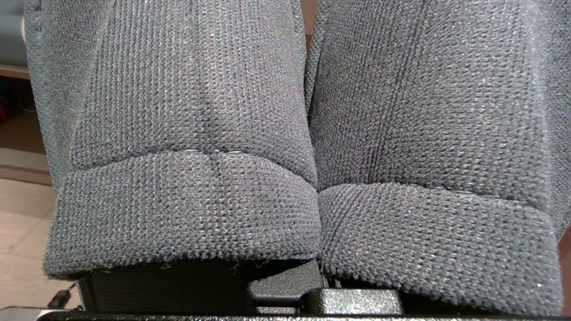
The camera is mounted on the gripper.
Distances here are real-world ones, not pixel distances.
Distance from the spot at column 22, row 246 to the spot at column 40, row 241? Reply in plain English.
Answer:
A straight line from the spot at column 40, row 241 to the spot at column 22, row 246 would be 4.1 centimeters long.
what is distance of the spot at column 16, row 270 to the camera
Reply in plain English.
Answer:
Looking through the camera, the spot at column 16, row 270 is about 76.2 centimeters away.
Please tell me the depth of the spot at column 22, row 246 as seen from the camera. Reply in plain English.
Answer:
From the viewpoint of this photo, the spot at column 22, row 246 is 81.3 centimeters away.
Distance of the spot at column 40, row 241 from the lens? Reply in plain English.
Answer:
The camera is separated from the spot at column 40, row 241 by 82.7 centimeters.
